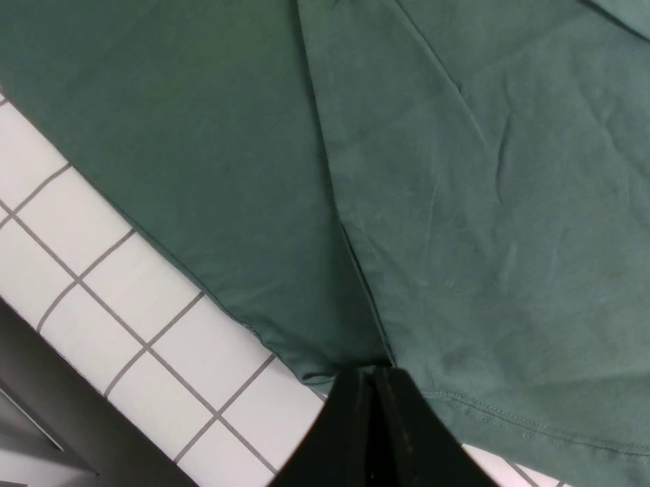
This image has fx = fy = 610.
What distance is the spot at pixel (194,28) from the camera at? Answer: Approx. 0.338 meters
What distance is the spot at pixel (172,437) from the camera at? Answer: Approx. 0.313 meters
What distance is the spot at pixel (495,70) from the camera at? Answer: Approx. 0.315 meters
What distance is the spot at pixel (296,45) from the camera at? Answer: Approx. 0.330 meters
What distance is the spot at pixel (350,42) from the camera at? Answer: Approx. 0.324 meters
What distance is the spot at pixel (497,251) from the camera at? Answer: Approx. 0.306 meters
